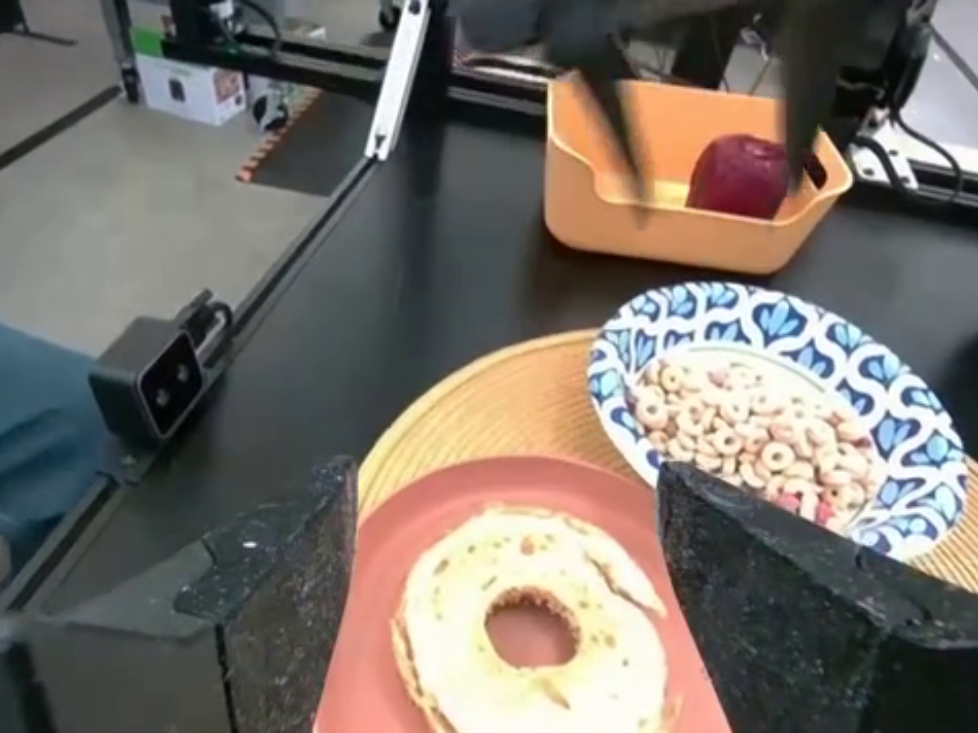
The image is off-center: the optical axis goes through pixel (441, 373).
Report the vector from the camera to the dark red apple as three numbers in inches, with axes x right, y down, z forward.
[7.6, -5.3, 17.8]
